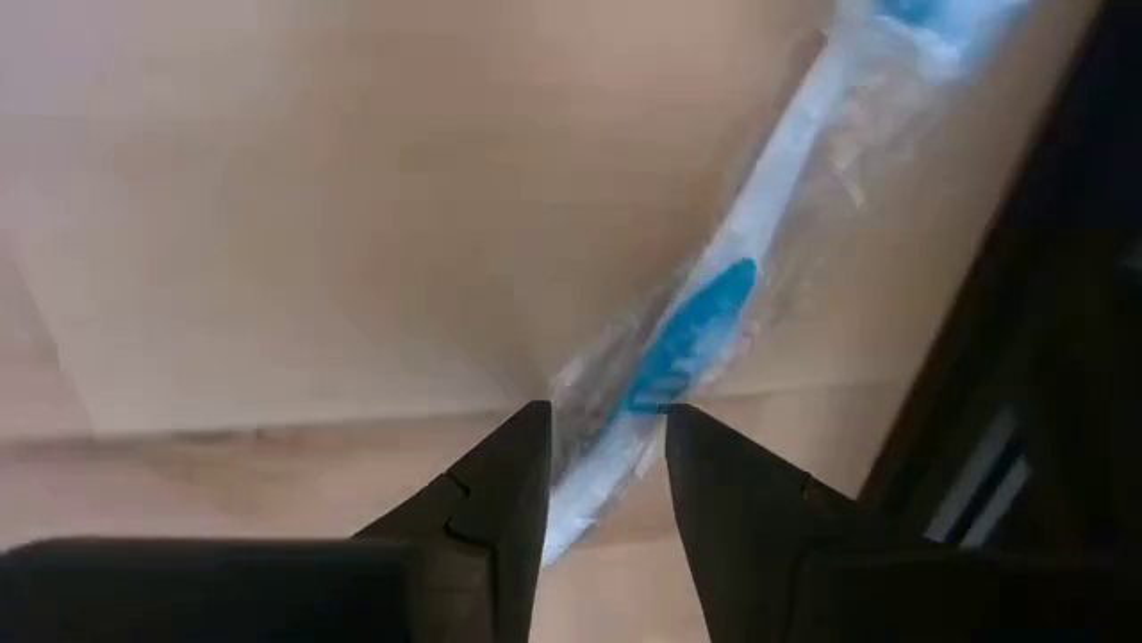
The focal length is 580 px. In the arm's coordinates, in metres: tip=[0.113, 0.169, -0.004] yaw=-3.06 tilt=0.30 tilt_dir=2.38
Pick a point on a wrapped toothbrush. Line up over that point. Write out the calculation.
Wrapped toothbrush: pixel (714, 322)
Spot straight below the gripper: (613, 401)
Gap right in the image ~ 0.018 m
Gap up in the image ~ 0.017 m
Image right, in the arm's axes = (cos(yaw), sin(yaw)) = (cos(-3.06), sin(-3.06)) = (-0.997, -0.082)
Image up, in the arm's axes = (-sin(yaw), cos(yaw)) = (0.082, -0.997)
Move = gap right * image right + gap up * image up = 0.018 * (-0.997, -0.082) + 0.017 * (0.082, -0.997) = (-0.017, -0.018) m
Target = tip + move = (0.113, 0.169) + (-0.017, -0.018) = (0.096, 0.151) m
Length of the move = sqrt((-0.017)**2 + (-0.018)**2) = 0.025 m
Lined up before moving (within 0.02 m)? 0.025 >= 0.02, so no
